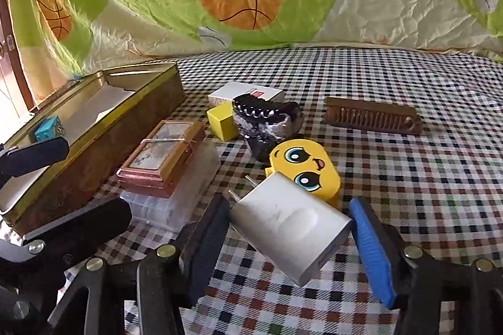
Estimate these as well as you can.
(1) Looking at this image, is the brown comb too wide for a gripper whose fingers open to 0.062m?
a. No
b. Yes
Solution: a. No
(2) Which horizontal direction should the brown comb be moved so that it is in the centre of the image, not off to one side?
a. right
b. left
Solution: b. left
